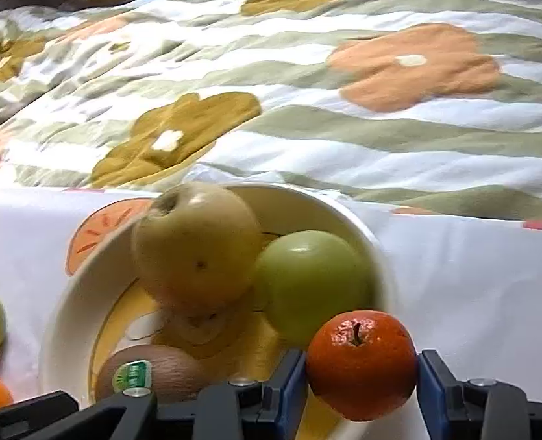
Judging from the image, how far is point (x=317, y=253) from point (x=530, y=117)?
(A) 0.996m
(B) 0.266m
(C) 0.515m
(C)
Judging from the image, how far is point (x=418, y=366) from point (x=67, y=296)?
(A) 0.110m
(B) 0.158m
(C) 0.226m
(C)
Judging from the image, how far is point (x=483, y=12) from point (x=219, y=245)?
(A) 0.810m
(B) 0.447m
(A)
